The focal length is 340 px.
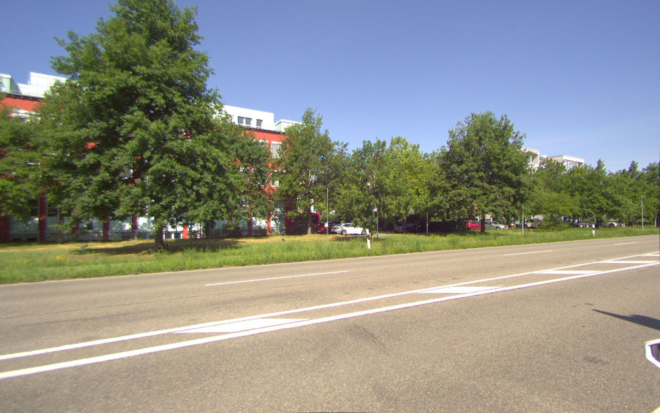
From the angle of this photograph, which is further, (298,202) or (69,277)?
(298,202)

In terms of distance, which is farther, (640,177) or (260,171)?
(640,177)

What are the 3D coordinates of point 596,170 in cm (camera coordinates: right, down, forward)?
(3867, -547, 4965)

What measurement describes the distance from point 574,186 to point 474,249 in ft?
160

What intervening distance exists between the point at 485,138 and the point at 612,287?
88.3 feet

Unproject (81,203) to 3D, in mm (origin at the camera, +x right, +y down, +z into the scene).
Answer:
(-10890, -207, 14719)

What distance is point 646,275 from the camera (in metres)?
8.11

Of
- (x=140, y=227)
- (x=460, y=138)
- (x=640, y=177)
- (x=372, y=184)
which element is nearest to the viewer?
(x=372, y=184)

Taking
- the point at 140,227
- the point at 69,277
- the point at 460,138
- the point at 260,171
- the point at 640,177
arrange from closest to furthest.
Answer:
the point at 69,277, the point at 260,171, the point at 460,138, the point at 140,227, the point at 640,177

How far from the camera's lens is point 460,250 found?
1540 cm

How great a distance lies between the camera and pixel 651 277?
7.91m

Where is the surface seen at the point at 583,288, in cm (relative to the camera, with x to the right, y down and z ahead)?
(513, 155, 691)

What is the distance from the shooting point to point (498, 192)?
1181 inches

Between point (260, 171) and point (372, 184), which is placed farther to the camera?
point (260, 171)

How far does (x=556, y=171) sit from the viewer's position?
57.6 meters

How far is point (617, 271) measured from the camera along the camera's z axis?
863 centimetres

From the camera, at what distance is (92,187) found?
49.0ft

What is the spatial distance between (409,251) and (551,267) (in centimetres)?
669

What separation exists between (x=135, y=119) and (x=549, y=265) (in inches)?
659

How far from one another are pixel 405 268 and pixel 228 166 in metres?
12.2

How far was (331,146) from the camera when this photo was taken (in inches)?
1439

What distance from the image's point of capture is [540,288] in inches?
264

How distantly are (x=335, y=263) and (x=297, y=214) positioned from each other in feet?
100
